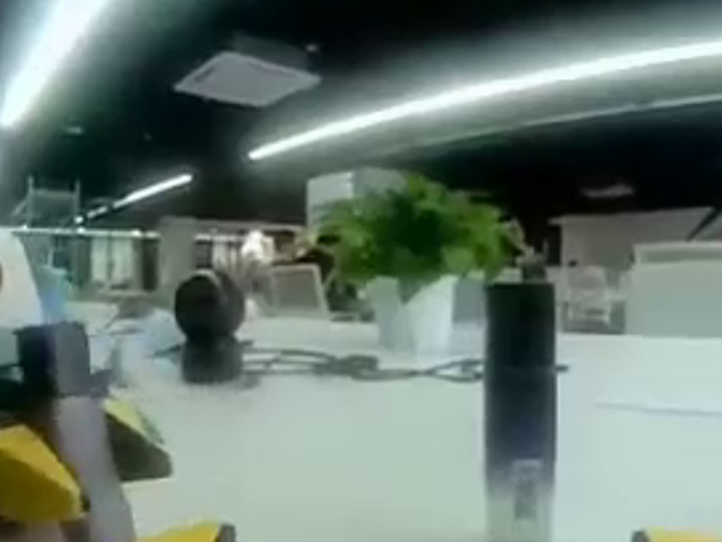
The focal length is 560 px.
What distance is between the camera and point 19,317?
23.4cm

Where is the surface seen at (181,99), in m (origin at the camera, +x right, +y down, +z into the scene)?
(-1.531, -1.403, 4.403)

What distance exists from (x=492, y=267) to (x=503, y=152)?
4.536m

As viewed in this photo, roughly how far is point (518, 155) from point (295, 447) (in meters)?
5.153

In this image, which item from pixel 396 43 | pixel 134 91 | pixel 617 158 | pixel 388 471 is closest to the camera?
pixel 388 471

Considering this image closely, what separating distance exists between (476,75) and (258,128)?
205.1 cm

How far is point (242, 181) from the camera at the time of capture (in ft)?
17.044

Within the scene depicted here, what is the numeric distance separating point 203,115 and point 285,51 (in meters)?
1.277

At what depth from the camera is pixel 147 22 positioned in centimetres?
327.8

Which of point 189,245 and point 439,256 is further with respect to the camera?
point 189,245

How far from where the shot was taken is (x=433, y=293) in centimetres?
100.4

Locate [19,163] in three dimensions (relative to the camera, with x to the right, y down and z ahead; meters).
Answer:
(-3.508, -1.049, 4.898)

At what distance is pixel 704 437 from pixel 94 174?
5852 mm

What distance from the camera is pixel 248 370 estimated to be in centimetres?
77.9

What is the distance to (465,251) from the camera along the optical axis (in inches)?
36.08

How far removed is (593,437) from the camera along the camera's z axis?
1.308ft

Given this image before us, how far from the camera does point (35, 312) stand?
24.3 cm

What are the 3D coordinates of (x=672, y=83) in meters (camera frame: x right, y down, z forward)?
(2.408, -1.498, 3.771)

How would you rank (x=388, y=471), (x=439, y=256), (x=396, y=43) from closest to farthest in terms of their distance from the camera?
(x=388, y=471) < (x=439, y=256) < (x=396, y=43)

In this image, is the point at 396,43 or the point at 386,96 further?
the point at 386,96

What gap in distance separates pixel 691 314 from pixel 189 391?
1.161 meters

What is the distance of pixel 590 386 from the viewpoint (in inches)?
23.79

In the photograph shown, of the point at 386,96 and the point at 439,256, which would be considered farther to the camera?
the point at 386,96
